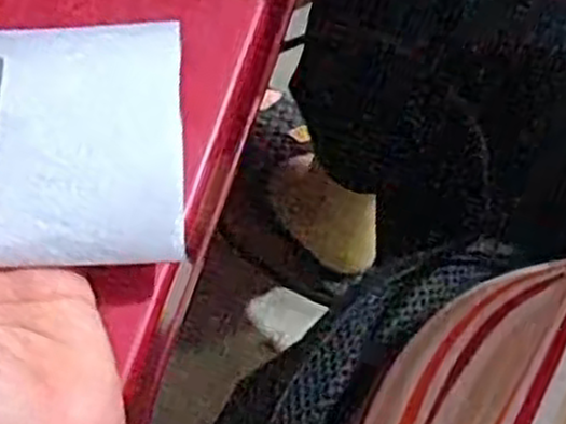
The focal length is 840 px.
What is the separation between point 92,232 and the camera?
29.4 centimetres

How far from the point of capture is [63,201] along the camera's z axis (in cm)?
29.5

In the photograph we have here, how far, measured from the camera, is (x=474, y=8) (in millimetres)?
464

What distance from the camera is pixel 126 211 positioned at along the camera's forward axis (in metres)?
0.300

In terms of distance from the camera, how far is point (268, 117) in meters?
0.874

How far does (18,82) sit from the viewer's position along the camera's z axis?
12.45 inches

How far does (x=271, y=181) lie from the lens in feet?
2.665

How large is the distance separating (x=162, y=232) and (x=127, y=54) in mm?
76

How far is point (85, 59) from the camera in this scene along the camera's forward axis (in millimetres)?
327

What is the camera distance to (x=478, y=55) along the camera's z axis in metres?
0.475

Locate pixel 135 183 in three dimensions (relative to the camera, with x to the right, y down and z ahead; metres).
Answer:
(-0.054, -0.010, 0.303)

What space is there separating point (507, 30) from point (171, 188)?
23.4 cm

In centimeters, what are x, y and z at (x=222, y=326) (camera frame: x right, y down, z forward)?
(-6.0, 11.2, 81.0)

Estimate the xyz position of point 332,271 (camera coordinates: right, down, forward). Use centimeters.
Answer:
(4.6, 5.9, 82.2)
